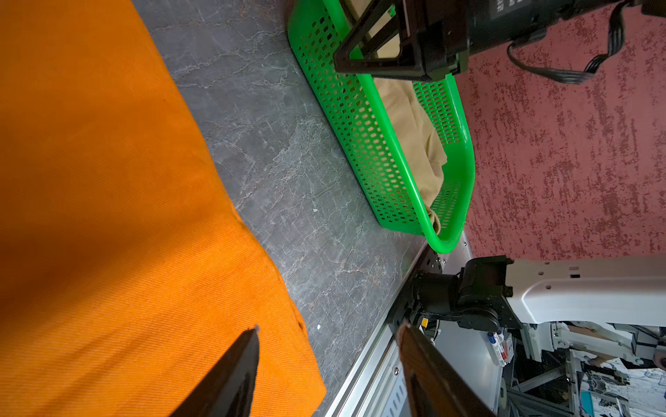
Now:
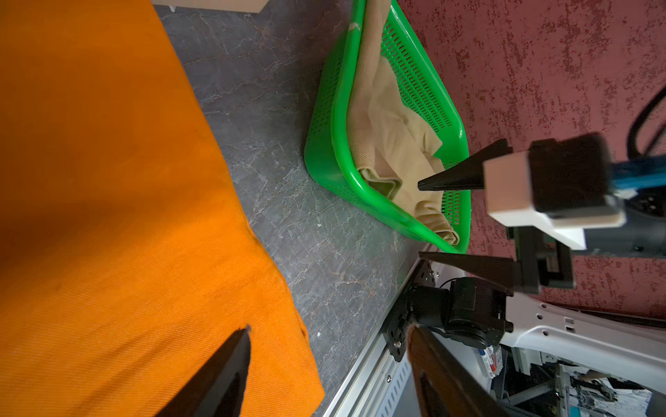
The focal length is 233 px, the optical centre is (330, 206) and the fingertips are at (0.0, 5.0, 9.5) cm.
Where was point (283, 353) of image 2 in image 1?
[277, 349]
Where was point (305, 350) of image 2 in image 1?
[303, 344]
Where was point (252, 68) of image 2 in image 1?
[232, 38]
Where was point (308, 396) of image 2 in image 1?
[308, 394]
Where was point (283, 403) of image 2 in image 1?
[280, 402]
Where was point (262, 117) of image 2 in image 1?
[246, 92]
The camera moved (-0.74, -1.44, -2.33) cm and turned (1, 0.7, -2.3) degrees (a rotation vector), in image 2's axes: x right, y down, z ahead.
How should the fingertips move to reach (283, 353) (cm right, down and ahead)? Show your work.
Same point in image 1: (277, 349)
Lens distortion: small
Corrected for the turn = (277, 349) rotated by (-1, -0.7, 2.3) degrees = (268, 353)
Disparity in x = 268 - 283 = -15 px
Pixels from centre = 268 - 330 = -62 px
Depth = (focal length * move right - pixels from centre * move ahead) / disparity = (233 * (-0.74) - (-62) * (-2.33)) / (-15) = (-172.42 - 144.46) / (-15) = -316.88 / (-15) = 21.1 cm
Right of the camera ~ -4.3 cm
Down from the camera ~ 12.5 cm
Offset = (right, down, depth) - fingertips = (-4.3, 12.5, 21.1) - (0.0, 5.0, 9.5) = (-4.3, 7.5, 11.6) cm
Would closing now pinch that exact spot? no
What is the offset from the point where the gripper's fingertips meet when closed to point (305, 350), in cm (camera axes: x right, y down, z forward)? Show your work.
Same point in image 1: (303, 344)
Lens distortion: small
Corrected for the turn = (303, 344) rotated by (-1, -0.7, 2.3) degrees = (294, 349)
Disparity in x = 294 - 305 = -11 px
Pixels from centre = 294 - 330 = -36 px
Depth = (focal length * move right - pixels from centre * move ahead) / disparity = (233 * (-0.74) - (-36) * (-2.33)) / (-11) = (-172.42 - 83.88) / (-11) = -256.3 / (-11) = 23.3 cm
Right of the camera ~ -2.5 cm
Down from the camera ~ 13.5 cm
Offset = (right, down, depth) - fingertips = (-2.5, 13.5, 23.3) - (0.0, 5.0, 9.5) = (-2.5, 8.5, 13.8) cm
Would closing now pinch that exact spot? no
